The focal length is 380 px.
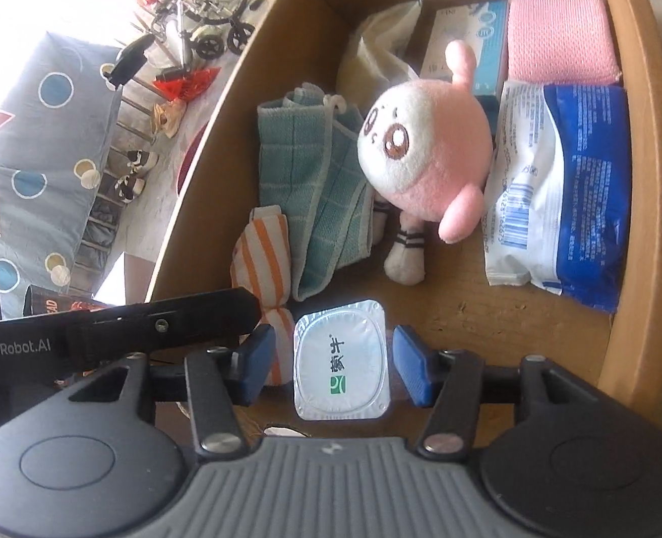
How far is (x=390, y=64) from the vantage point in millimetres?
280

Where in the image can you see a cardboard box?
[640,220]

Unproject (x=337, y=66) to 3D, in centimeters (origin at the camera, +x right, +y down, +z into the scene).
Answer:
(0.7, -21.4, 36.1)

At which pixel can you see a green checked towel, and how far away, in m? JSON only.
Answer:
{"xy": [317, 189], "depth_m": 0.298}

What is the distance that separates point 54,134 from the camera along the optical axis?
1633 millimetres

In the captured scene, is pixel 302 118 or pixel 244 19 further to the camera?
pixel 244 19

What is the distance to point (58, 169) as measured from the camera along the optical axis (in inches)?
67.31

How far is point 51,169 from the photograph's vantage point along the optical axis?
5.503ft

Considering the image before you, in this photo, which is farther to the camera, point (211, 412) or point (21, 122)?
point (21, 122)

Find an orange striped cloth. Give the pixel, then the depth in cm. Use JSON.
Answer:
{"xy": [262, 255], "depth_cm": 28.8}

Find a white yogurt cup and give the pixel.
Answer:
[340,358]

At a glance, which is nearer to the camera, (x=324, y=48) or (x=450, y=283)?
(x=450, y=283)

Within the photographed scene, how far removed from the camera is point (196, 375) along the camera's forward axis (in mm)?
84

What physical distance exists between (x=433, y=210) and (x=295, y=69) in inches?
8.15

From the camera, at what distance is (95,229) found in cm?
203.6

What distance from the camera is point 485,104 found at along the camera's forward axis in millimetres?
236

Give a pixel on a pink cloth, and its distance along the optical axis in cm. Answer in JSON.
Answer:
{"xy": [559, 38], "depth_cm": 20.2}

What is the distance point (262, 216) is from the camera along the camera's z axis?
292 millimetres

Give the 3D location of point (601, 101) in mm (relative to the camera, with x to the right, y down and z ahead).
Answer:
(167, -100, 171)

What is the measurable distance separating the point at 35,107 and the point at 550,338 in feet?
7.914

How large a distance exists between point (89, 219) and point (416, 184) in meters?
2.359

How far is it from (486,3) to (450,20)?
3.9 cm
